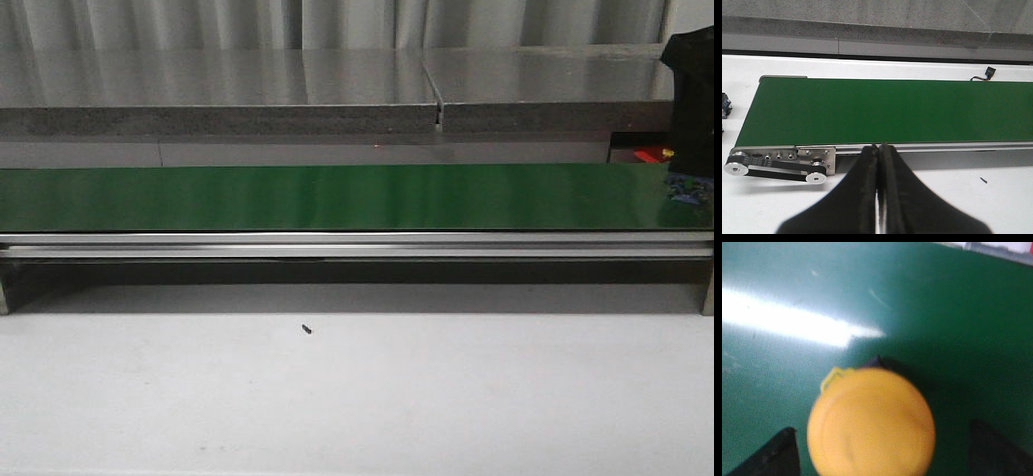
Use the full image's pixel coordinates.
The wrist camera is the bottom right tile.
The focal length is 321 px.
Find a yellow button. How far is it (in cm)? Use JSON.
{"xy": [871, 434], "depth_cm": 9.5}
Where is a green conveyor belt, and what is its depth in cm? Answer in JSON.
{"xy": [771, 290], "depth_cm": 16.7}
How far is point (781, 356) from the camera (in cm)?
16.8
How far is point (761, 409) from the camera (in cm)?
16.9
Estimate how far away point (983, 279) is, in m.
0.165
